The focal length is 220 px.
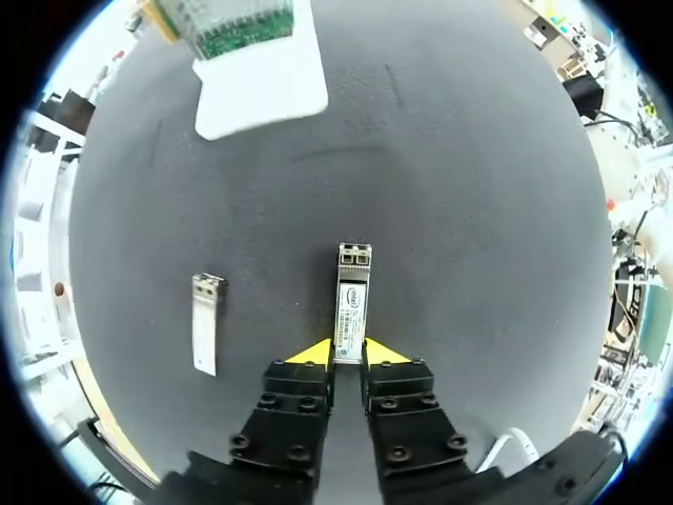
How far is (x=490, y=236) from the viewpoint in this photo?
0.374ft

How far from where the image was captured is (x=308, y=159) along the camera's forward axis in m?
0.106

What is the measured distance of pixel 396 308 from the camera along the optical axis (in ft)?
0.362

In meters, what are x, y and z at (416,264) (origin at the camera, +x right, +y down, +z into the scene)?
(0.036, 0.004, 0.111)

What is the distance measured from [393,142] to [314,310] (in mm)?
99

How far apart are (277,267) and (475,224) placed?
0.113 metres

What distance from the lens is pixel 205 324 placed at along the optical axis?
96 mm

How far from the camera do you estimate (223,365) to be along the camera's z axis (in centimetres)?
10.4

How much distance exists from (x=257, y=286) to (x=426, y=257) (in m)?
0.089

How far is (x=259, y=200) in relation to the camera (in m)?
0.105

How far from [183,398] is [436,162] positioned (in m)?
0.228

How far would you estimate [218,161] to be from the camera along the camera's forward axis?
102mm

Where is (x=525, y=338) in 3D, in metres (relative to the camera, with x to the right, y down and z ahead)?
(0.134, 0.061, 0.117)

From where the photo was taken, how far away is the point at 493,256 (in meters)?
0.114

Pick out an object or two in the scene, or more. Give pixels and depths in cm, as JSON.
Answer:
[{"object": "optical module", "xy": [352, 289], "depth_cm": 9.6}]
